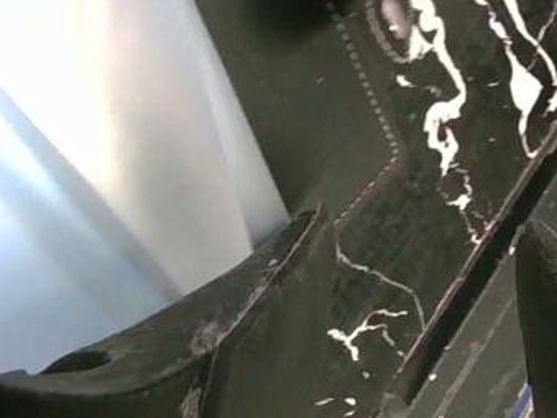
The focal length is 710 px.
From where the picture was taken, the spot at (x=513, y=99) is about 23 cm away.
The spot at (x=360, y=160) has a depth from the camera of 20 cm.
Between the spot at (x=92, y=269) and the spot at (x=500, y=181), the distance is 14 cm.
The spot at (x=81, y=311) appears at a camera distance of 15 cm.
The spot at (x=92, y=269) is at a depth of 15 cm.
Measured in 3D, the distance from the spot at (x=513, y=99) to the spot at (x=360, y=160) is 7 cm.
The camera sees the spot at (x=500, y=181) at a depth of 24 cm.
